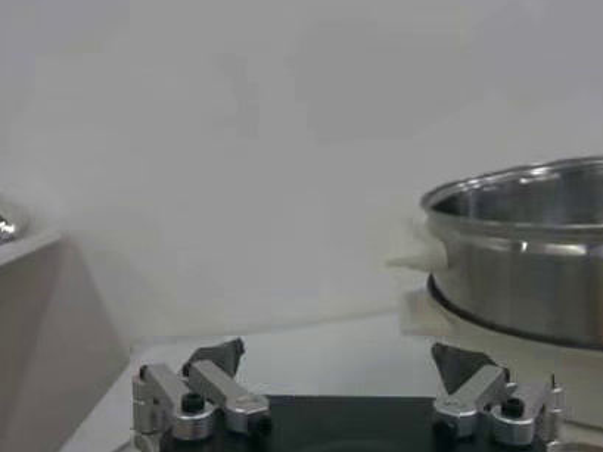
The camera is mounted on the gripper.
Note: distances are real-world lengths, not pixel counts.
(1) Judging from the image, how far is point x=416, y=352 from point x=378, y=299?
Solution: about 14.8 cm
(2) What is the Euclidean distance between point x=584, y=365 and point x=444, y=87?
Solution: about 46.4 cm
(3) How far from the camera would you say point x=56, y=424 is?
Solution: about 82.7 cm
(4) How far does the camera sit from point x=21, y=286?
Solution: about 76.1 cm
(5) How far does point x=378, y=299 lie from the point of view of this shot?
Solution: about 74.0 cm
(6) How far away does point x=189, y=6 sit from the point where this was shot?
Solution: about 64.6 cm
